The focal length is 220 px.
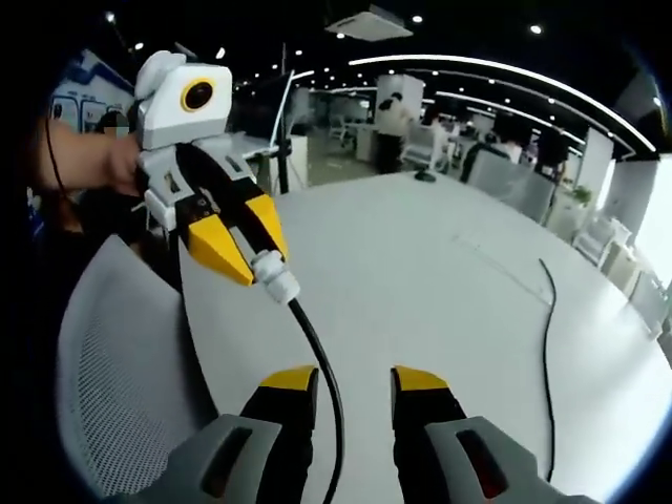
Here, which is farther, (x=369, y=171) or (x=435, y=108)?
(x=369, y=171)

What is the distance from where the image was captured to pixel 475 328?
29.8cm

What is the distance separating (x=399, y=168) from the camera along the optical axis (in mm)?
3325

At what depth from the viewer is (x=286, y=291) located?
11.2cm

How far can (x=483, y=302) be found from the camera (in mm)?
343

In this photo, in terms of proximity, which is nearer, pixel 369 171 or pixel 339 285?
pixel 339 285

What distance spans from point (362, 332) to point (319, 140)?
17.650ft

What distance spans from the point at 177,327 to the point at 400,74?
5.742 metres

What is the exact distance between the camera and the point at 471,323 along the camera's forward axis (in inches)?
12.05

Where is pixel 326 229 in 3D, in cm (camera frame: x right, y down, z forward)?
(-4.5, -7.2, 49.6)

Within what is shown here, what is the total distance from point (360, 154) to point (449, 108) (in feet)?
6.385

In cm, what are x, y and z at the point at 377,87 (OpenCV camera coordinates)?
(77.3, -429.2, 421.2)

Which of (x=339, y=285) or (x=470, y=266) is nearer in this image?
(x=339, y=285)

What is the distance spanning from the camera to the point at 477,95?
11.311 ft

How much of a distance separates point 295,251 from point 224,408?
30.6 cm

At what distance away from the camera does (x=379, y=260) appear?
0.417 metres

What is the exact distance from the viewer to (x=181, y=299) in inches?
12.06

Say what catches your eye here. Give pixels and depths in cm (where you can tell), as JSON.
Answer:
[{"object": "cable", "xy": [320, 362]}, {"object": "gland", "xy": [274, 275], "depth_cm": 11.4}]
